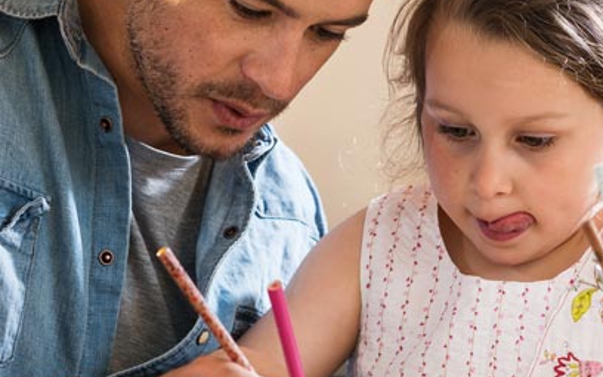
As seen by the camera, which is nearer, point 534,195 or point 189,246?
point 534,195

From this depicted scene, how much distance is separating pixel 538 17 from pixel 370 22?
60.6 inches

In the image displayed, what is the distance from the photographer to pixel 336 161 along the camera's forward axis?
9.56ft

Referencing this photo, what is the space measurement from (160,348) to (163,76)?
0.29 metres

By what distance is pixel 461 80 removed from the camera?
1352 millimetres

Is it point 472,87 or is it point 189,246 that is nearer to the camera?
point 472,87

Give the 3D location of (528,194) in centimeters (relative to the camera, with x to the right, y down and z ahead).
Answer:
(21, 1, 134)

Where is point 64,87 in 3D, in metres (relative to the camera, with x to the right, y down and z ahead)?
(-0.25, -0.10, 1.49)

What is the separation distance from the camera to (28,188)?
4.62 feet

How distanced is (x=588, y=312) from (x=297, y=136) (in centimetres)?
155

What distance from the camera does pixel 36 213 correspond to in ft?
4.62

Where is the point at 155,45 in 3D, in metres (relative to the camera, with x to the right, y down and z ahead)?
(-0.15, -0.15, 1.47)

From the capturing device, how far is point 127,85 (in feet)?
5.19

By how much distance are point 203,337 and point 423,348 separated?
23cm

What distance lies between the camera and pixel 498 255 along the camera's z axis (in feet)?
4.65

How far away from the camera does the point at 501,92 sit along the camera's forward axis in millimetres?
1334

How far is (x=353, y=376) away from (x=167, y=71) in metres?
0.37

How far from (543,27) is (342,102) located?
1.56 metres

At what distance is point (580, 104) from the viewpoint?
1368 millimetres

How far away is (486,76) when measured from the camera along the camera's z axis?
1343 mm
